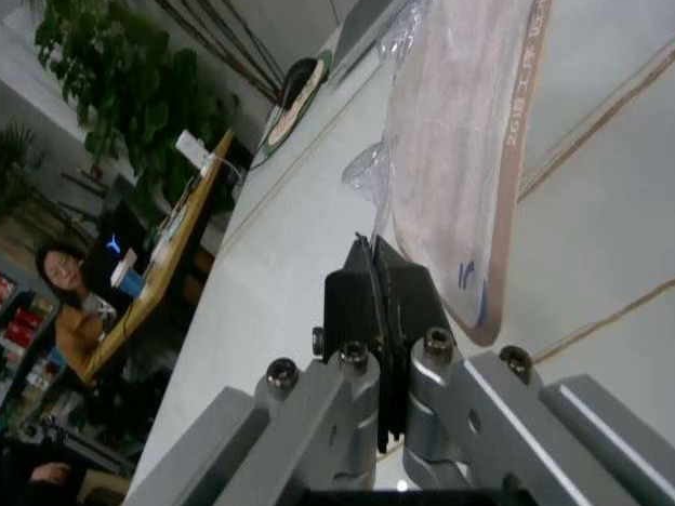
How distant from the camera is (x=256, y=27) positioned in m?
2.419

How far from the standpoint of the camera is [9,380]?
2587 mm

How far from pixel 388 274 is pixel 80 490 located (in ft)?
8.658

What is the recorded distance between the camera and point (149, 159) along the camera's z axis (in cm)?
241.9

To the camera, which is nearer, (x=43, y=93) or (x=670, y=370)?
(x=670, y=370)

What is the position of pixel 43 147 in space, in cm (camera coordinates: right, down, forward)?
(-237.6, -64.0, 278.4)

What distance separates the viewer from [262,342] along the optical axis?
0.382m

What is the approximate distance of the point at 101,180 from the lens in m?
2.899

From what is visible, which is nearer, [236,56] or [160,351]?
[160,351]

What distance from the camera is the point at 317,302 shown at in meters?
0.331

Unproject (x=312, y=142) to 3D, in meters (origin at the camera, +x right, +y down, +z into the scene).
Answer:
(-0.040, -0.129, 0.548)

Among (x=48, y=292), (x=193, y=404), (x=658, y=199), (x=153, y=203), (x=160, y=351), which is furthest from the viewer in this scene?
(x=153, y=203)

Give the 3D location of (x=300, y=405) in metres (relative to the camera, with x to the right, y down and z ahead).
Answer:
(-0.008, 0.024, 0.073)

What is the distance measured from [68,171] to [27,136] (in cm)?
32.0

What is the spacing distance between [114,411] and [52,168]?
1894 millimetres

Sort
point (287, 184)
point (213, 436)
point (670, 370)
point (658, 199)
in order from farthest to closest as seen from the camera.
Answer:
point (287, 184) > point (658, 199) > point (670, 370) > point (213, 436)

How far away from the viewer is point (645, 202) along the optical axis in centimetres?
16.0

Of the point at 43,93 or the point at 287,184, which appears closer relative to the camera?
the point at 287,184

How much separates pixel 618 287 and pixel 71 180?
11.838 feet

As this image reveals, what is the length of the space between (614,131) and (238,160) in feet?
5.423

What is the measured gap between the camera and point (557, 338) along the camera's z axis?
0.162m

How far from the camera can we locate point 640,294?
0.146 meters

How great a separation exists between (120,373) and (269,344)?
6.290 ft
